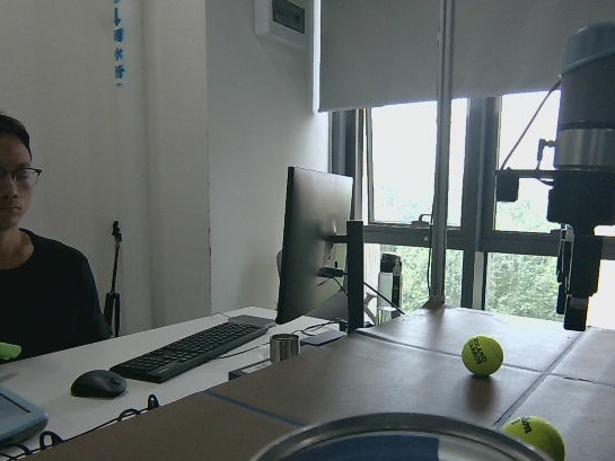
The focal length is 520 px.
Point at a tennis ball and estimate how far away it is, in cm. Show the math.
Location: (483, 355)
Edges: (468, 340), (496, 369)
Apparent size = √((496 − 468)² + (369 − 340)²) = 40 px
Physical size ≈ 6.5 cm
Distance from the camera = focal length × physical size ÷ apparent size = 520 × 6.5 ÷ 40 = 84.5 cm
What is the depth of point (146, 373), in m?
1.11
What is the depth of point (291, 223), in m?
1.03
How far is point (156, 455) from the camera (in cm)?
59.2
